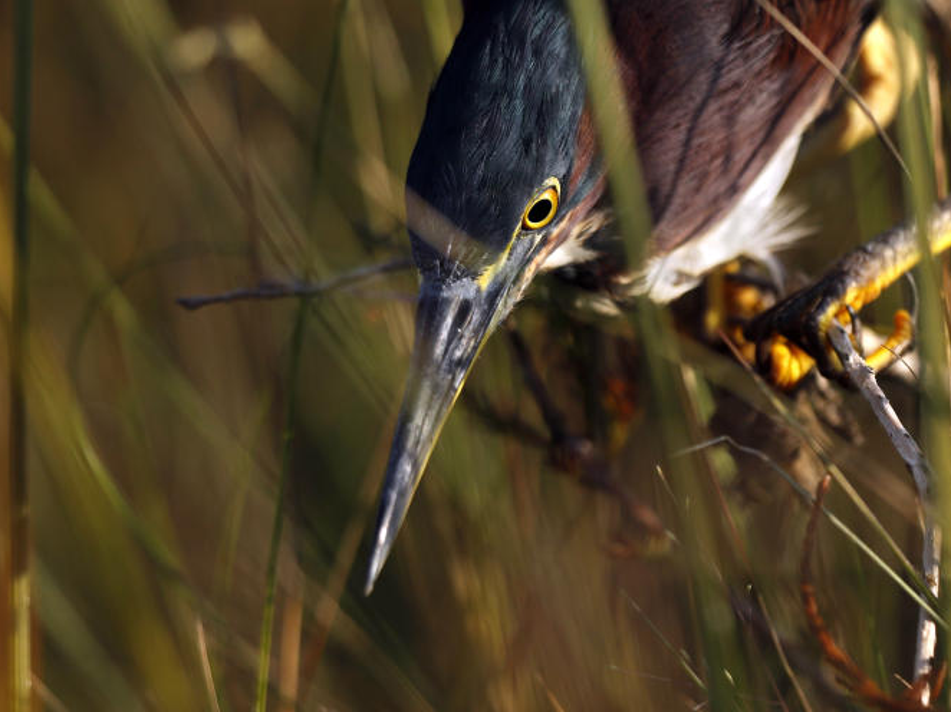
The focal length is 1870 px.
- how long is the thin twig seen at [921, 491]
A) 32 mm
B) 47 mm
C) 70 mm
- C
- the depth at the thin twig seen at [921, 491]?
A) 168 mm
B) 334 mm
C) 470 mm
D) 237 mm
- B
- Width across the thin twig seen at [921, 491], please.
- 3 mm
